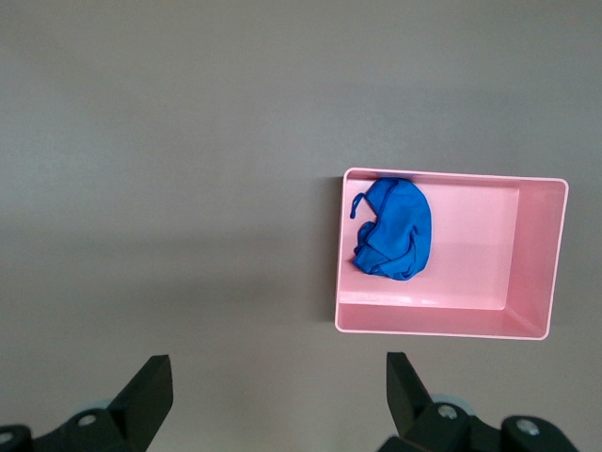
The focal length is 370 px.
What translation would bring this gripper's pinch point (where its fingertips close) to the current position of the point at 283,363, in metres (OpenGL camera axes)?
(-0.025, -0.186, -0.497)

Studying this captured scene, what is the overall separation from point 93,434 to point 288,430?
2.189 feet

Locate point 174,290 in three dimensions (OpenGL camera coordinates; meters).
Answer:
(-0.227, -0.111, -0.642)

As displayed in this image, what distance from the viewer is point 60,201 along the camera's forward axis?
62.2 centimetres

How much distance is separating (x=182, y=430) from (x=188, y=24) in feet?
2.353

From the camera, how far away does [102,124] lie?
0.605 m

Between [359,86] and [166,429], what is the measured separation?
710mm

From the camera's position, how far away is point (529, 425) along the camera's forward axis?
95mm

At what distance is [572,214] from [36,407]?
102.8cm

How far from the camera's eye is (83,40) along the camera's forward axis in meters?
0.587

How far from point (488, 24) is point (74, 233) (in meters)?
0.776

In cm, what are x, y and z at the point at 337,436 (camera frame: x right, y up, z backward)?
(6.4, -39.3, -68.0)

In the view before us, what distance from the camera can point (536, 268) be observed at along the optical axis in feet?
1.869

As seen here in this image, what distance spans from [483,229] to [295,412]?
47.4 centimetres

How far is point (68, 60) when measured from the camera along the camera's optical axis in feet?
1.940

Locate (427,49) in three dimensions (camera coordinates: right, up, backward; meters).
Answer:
(0.202, 0.290, -0.588)

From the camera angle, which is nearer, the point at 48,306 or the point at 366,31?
the point at 366,31

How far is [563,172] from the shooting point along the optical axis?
0.613m

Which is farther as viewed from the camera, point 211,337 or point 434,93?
point 211,337

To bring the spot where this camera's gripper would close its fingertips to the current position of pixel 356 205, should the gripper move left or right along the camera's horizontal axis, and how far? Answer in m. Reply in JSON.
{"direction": "right", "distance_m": 0.100}

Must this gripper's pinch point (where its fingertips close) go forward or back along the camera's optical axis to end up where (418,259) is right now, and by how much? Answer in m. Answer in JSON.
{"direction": "forward", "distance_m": 0.424}

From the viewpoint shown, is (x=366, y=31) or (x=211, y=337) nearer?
(x=366, y=31)

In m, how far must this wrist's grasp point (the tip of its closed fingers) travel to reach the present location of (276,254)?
0.471

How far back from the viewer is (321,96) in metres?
0.598

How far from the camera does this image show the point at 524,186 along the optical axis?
0.595 metres
